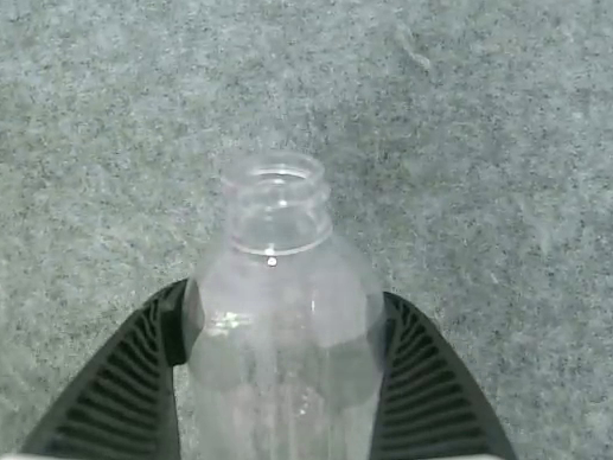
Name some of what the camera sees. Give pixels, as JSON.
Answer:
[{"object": "clear bottle", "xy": [279, 324]}]

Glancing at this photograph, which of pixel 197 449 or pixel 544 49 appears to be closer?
pixel 197 449

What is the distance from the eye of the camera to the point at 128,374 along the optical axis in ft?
0.34

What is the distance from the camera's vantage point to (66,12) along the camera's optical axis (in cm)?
27.2

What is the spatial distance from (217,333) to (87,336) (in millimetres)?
128

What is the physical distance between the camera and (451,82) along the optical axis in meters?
0.27

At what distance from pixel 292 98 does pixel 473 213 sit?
10.3 cm

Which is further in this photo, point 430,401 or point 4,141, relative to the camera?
point 4,141

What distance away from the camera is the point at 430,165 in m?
0.26

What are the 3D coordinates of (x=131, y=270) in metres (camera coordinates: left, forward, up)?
(0.079, 0.243, -0.018)

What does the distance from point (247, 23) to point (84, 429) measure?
228 mm

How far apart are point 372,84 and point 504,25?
76 mm

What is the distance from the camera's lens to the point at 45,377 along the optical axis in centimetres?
23.3

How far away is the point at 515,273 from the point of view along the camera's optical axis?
0.808 feet

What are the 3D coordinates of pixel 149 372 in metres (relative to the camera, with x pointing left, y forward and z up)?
(0.031, 0.107, -0.028)

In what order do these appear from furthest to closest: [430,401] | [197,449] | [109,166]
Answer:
[109,166], [197,449], [430,401]

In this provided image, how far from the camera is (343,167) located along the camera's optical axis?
0.833 feet

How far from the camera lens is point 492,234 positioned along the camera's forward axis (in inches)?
9.83
